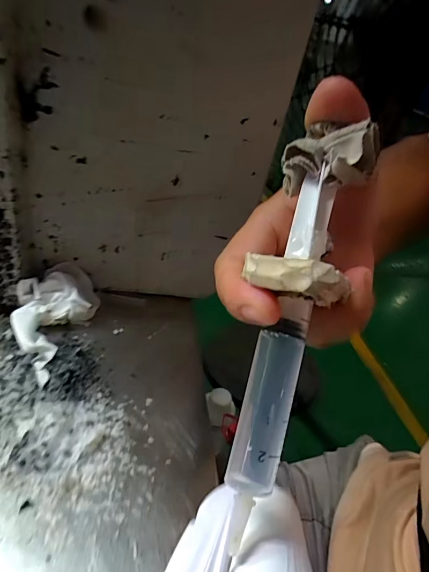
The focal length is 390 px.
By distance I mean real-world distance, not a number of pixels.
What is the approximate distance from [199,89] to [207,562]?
34.8 cm

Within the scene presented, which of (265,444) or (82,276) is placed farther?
(82,276)

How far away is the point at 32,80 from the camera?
269mm

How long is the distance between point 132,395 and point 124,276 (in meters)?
0.127

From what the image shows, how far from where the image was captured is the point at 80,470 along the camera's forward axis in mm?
241

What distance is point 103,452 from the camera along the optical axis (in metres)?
0.256

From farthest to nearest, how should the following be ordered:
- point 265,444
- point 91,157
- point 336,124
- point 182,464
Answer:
point 91,157 > point 182,464 > point 336,124 > point 265,444

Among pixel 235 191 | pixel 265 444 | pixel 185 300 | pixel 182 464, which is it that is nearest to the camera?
pixel 265 444

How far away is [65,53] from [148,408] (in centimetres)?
25.6

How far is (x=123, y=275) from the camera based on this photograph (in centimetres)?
37.8

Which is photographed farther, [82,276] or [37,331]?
[82,276]

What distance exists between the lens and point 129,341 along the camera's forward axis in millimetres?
341

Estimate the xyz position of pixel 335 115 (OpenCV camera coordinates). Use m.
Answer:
(0.046, -0.065, 0.149)

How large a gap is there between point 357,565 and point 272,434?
0.947 feet

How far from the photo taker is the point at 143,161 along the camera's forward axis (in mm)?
314

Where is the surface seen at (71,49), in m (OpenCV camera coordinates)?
(-0.097, -0.160, 0.264)

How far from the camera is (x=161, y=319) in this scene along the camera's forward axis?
1.218ft

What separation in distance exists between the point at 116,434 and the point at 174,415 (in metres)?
0.044

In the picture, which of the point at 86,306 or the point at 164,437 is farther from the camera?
the point at 86,306

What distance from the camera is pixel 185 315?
0.387 metres

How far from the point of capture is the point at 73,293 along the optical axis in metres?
0.330

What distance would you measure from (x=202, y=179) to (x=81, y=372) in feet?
0.608

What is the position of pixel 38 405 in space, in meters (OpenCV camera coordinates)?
(-0.116, 0.079, 0.256)
